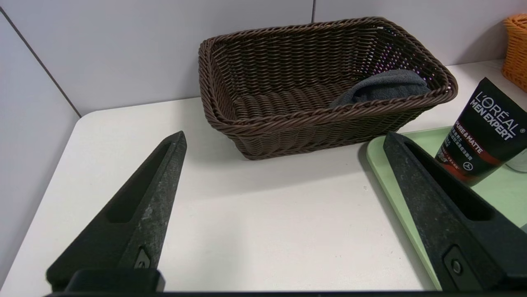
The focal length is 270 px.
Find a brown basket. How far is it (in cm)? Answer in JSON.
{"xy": [288, 123], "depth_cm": 27.2}
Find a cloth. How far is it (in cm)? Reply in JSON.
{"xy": [383, 86], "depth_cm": 32.8}
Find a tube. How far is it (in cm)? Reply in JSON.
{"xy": [481, 132], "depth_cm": 25.8}
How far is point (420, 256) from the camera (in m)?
0.27
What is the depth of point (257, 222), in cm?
30.8
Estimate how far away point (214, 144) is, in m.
0.39
